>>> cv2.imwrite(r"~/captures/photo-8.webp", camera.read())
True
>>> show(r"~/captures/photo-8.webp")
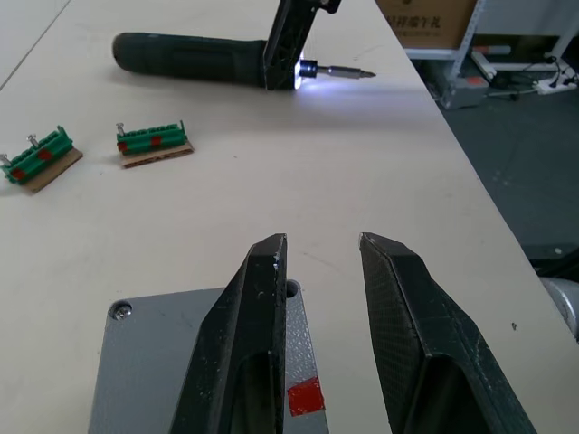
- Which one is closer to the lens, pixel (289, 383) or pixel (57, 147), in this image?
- The nearer one is pixel (289, 383).
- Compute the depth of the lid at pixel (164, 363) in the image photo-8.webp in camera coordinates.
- Around 11.9 cm.
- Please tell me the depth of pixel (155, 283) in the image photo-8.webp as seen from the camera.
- It's 19.8 cm away.
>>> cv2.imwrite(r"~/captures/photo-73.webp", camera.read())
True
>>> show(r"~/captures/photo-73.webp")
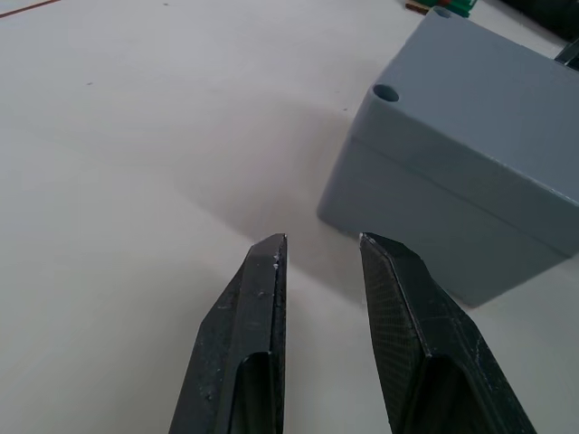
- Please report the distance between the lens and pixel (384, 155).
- Roughly 10.5 cm from the viewpoint.
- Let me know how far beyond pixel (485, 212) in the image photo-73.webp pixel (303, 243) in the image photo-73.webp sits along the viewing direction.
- Something like 3.0 cm.
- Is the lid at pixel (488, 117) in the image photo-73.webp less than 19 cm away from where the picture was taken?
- Yes
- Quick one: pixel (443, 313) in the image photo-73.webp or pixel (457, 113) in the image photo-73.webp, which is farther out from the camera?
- Farther: pixel (457, 113) in the image photo-73.webp
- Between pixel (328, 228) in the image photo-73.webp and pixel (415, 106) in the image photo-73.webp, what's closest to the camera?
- Pixel (415, 106) in the image photo-73.webp is closest.
